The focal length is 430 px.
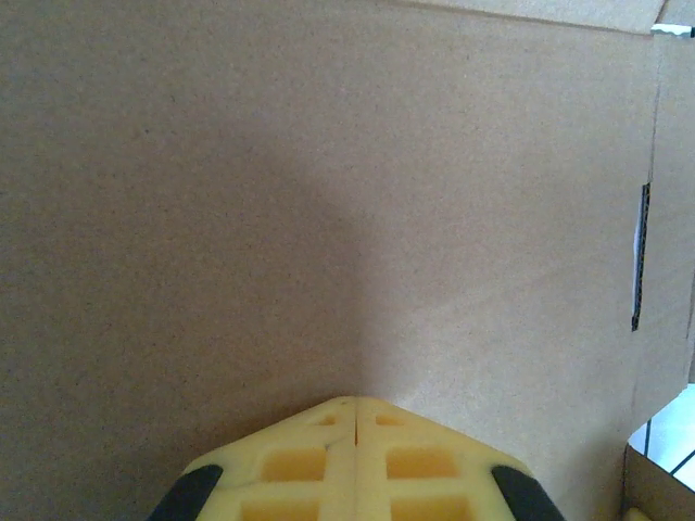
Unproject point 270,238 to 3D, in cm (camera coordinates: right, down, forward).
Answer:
(-1.4, -0.5, 7.9)

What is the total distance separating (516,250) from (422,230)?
3.8 cm

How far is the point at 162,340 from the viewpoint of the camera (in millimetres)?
71

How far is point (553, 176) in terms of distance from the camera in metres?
0.129

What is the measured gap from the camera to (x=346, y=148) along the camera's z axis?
0.285 ft

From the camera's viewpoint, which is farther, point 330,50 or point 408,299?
point 408,299

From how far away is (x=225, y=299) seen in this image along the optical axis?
0.250 feet

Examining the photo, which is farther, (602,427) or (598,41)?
(602,427)

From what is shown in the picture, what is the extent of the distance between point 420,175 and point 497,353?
0.060 meters

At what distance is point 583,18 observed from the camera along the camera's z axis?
0.126m

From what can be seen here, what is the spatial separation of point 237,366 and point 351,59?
0.209 feet

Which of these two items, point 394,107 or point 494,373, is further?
point 494,373

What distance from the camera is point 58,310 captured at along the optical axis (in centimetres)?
6.2

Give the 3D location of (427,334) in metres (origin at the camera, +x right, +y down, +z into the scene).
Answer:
(0.021, 0.018, 0.109)

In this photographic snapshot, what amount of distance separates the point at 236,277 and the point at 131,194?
0.022 m

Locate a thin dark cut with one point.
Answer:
[641,255]

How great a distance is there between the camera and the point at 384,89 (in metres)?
0.090

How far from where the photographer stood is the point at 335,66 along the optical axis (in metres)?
0.083
